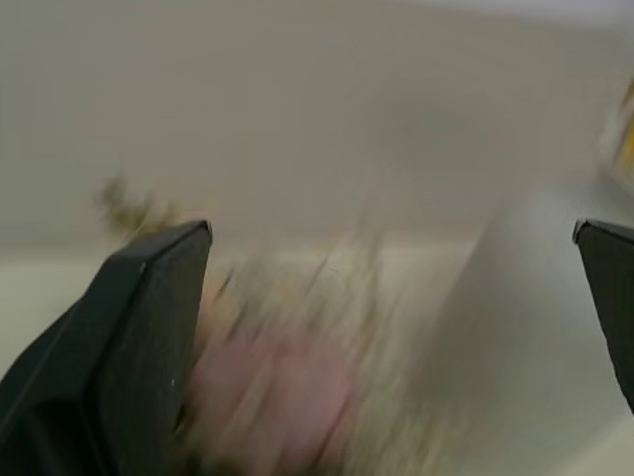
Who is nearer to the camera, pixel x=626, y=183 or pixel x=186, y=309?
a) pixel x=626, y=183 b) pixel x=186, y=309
b) pixel x=186, y=309
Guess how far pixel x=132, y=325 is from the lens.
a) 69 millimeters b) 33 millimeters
a) 69 millimeters
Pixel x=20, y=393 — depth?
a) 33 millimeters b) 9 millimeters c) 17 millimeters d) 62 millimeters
d) 62 millimeters
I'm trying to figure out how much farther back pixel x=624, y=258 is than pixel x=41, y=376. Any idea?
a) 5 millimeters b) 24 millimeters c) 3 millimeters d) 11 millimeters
b) 24 millimeters
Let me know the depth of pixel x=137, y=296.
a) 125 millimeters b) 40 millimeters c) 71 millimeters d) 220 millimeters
c) 71 millimeters
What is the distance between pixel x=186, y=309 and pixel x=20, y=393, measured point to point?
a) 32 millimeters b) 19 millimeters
a) 32 millimeters
